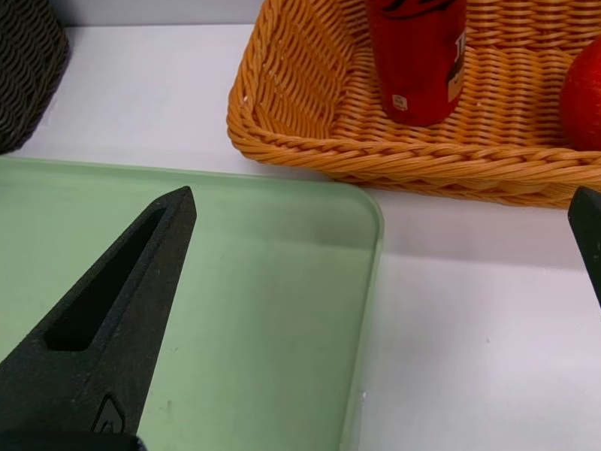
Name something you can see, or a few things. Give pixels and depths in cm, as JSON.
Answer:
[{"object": "orange basket", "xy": [304, 101], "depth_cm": 32.8}, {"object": "can", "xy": [417, 40], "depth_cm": 27.8}, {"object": "desk", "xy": [492, 342], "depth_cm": 26.5}]

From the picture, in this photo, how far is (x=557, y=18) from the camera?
32.4 centimetres

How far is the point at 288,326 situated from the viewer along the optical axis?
297 mm

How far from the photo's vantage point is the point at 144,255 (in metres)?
0.094

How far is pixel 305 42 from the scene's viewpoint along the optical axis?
13.14 inches

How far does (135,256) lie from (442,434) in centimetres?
21.4

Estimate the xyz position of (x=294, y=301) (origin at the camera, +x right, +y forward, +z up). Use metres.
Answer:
(-0.003, 0.303, -0.047)

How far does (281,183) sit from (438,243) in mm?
115

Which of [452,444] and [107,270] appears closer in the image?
[107,270]

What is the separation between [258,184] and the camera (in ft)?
1.145

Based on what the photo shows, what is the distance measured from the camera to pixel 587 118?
0.829ft

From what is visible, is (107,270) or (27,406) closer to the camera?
(27,406)

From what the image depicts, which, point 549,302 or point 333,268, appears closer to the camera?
point 549,302

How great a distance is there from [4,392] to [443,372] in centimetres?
23.6

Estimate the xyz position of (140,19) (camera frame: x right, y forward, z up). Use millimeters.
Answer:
(-151, 472, 195)

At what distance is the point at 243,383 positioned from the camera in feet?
0.942

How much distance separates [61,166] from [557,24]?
38.8cm

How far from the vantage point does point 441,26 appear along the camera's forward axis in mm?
272
